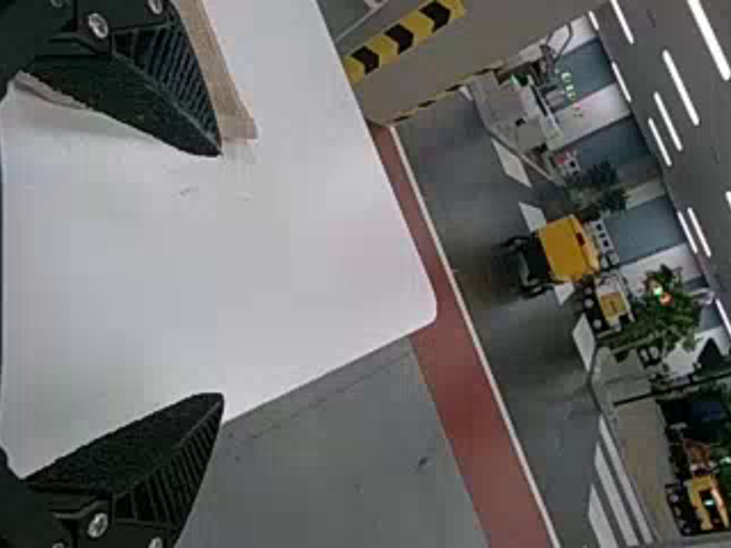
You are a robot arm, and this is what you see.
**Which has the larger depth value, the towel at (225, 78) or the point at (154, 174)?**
The towel at (225, 78).

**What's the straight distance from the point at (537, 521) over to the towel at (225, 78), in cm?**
312 cm.

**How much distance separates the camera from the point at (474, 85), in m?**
6.48 m.

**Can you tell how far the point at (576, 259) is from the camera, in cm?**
445 cm.

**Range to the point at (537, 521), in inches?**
111 in.

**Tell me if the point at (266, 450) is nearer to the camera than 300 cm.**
Yes.

